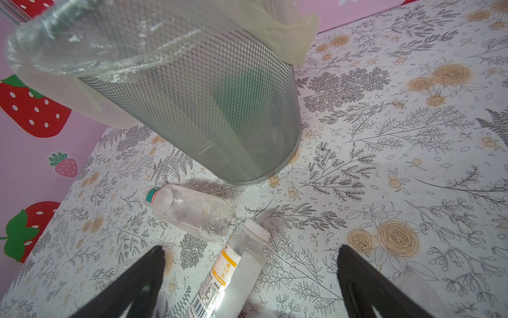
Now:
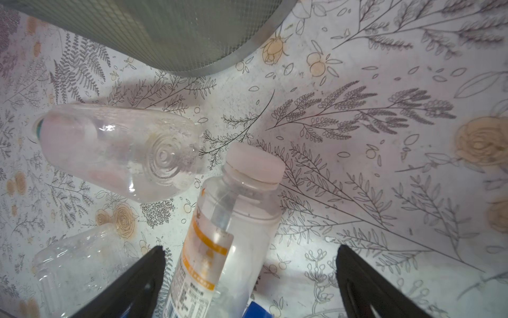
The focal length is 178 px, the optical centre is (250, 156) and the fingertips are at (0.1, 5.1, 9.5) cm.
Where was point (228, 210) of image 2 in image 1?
[241, 246]
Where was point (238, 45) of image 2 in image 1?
[259, 177]
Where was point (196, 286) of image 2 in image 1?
[217, 284]
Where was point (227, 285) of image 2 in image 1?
[231, 288]
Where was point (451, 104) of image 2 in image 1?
[345, 221]
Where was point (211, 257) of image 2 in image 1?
[228, 267]
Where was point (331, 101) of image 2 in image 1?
[296, 209]
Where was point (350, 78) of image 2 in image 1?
[305, 201]
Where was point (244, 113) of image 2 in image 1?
[255, 207]
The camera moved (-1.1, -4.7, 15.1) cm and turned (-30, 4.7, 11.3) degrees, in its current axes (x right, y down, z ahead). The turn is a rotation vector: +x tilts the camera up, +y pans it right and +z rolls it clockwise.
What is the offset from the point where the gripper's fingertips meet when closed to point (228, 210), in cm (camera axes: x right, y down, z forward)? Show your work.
Same point in image 1: (241, 246)
Lens distortion: small, but non-square pixels can throw off triangulation
Depth ≈ 10.4 cm
Right of the camera ≈ -1.3 cm
Down from the camera ≈ 3.0 cm
From the fingertips = (right, down, depth) − fingertips = (-1.3, 3.0, 10.4) − (0.1, 5.1, 9.5) = (-1.4, -2.1, 0.9) cm
Between the fingers? no
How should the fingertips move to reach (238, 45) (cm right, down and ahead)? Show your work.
Same point in image 1: (259, 177)
Lens distortion: small, but non-square pixels can throw off triangulation
Depth ≈ 13.5 cm
Right of the camera ≈ -0.9 cm
Down from the camera ≈ -7.8 cm
From the fingertips = (right, down, depth) − fingertips = (-0.9, -7.8, 13.5) − (0.1, 5.1, 9.5) = (-1.0, -12.9, 4.0) cm
Between the fingers? no
